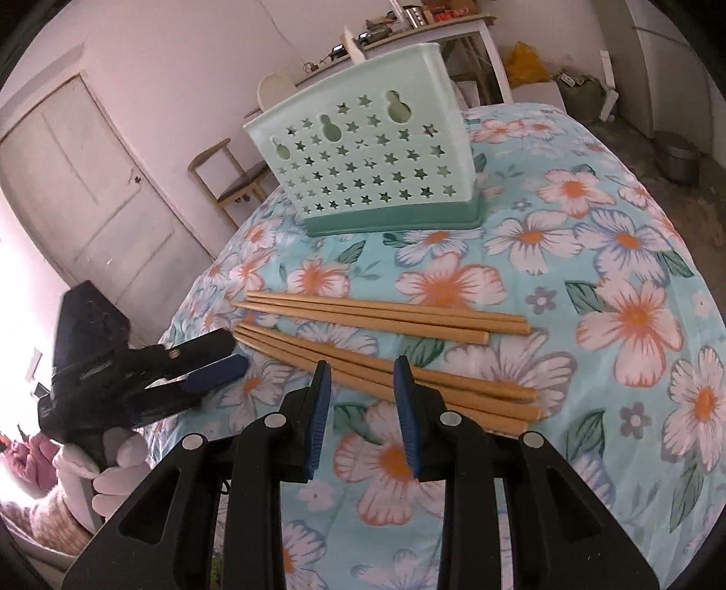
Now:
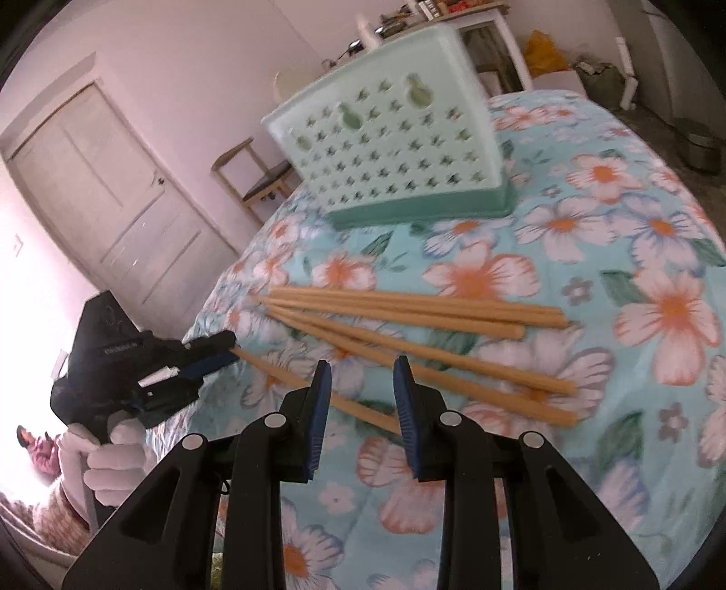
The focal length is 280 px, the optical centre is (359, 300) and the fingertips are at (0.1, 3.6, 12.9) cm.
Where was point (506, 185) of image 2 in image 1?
[477, 198]
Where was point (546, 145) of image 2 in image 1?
[519, 159]
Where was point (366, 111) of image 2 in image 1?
[345, 124]
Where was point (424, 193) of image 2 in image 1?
[397, 204]
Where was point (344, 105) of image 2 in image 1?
[325, 117]
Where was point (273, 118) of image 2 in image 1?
[255, 125]
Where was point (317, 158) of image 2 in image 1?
[296, 166]
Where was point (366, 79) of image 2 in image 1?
[347, 93]
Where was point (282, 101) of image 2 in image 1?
[265, 109]
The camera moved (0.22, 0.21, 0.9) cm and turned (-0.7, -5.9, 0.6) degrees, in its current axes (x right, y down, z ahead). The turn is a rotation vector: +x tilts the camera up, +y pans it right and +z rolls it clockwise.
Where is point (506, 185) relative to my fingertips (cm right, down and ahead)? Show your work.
Same point in image 1: (477, 198)
Lens distortion: too large to triangulate
Depth ≈ 17.8 cm
Right of the camera ≈ 11.1 cm
Down from the camera ≈ -8.7 cm
From the fingertips = (right, down, depth) - fingertips = (11.1, -8.7, 17.8) - (0.1, 3.6, 12.9) = (11.0, -12.3, 4.9) cm
If I closed now, would that point be between the fingertips? no
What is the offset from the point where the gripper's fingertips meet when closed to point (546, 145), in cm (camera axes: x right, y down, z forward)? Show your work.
Same point in image 1: (519, 159)
Lens distortion: too large to triangulate
Depth ≈ 18.3 cm
Right of the camera ≈ 17.0 cm
Down from the camera ≈ -14.0 cm
From the fingertips = (right, down, depth) - fingertips = (17.0, -14.0, 18.3) - (0.1, 3.6, 12.9) = (16.9, -17.6, 5.4) cm
If I closed now, would that point be between the fingertips? no
